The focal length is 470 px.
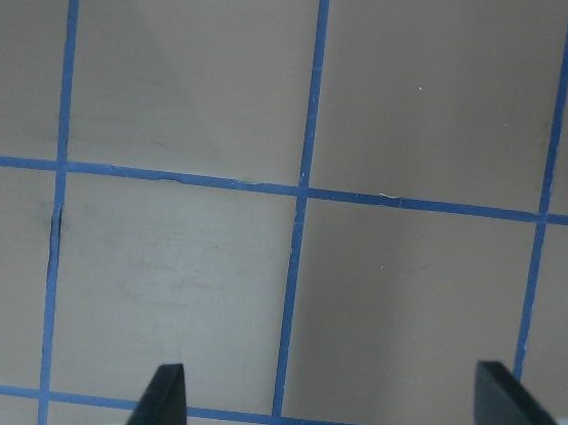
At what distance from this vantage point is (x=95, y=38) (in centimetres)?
46.0

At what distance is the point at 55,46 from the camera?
0.46 metres

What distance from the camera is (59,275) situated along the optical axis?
1.592ft

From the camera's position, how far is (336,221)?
0.47 metres

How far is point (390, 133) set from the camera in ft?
1.52

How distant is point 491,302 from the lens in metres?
0.48

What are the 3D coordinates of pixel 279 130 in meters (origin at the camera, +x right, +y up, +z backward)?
(-0.005, 0.081, -0.466)

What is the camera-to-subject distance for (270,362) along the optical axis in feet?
1.61

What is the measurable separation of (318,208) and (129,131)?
0.20m

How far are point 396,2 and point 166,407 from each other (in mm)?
436

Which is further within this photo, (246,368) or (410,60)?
(246,368)

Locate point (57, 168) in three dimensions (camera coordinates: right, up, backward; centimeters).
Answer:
(-22.5, 4.4, -47.4)

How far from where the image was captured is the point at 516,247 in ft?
1.55

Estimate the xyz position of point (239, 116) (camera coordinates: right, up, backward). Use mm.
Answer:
(-44, 95, -465)

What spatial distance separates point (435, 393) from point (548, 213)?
216 mm

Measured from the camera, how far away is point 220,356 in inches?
19.32

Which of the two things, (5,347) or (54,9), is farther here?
(5,347)

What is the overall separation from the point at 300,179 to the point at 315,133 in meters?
0.05

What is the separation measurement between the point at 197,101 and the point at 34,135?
16.5 cm

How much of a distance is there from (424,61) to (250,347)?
335mm

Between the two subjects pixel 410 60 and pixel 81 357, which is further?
pixel 81 357
